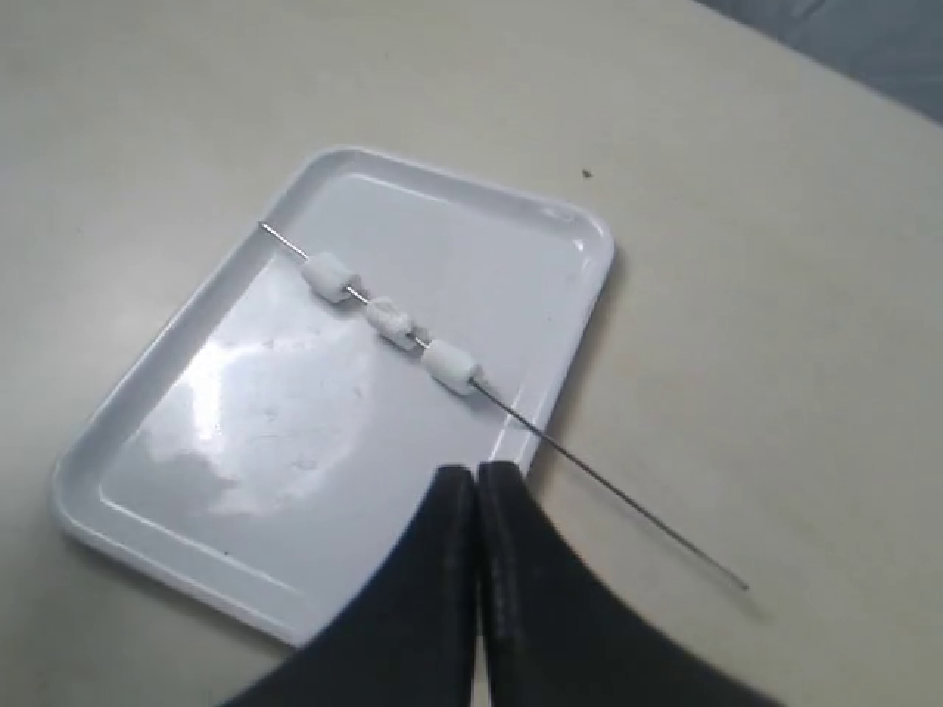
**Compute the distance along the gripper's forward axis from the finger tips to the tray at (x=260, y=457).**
Approximately 7.7 inches

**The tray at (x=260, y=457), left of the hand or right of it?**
Left

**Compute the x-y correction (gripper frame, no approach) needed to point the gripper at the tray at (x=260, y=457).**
Left: 3.8 inches / down: 4.0 inches

